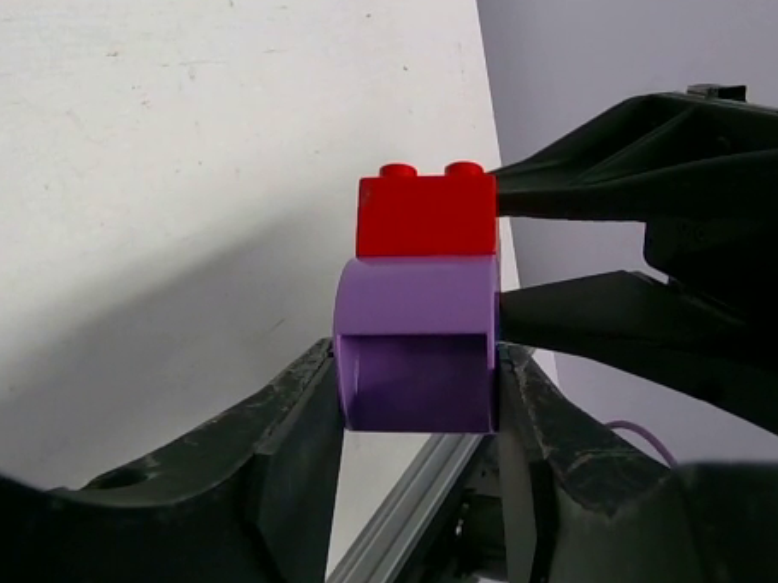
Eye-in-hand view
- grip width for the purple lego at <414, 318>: 1.3 in
